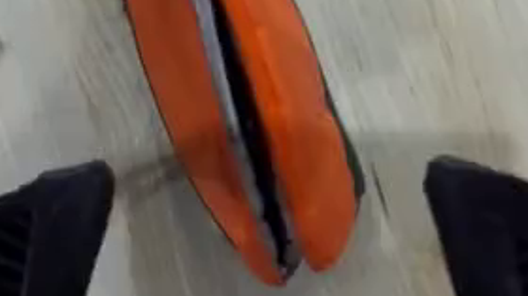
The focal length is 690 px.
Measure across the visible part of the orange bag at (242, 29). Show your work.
Real size ≈ 7.8 cm
Edges: (148, 71), (296, 6)
Size in the image = √((296 - 148)² + (71 - 6)²) = 162 px
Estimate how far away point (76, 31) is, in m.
0.373
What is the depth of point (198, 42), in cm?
28.5
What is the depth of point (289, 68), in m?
0.288
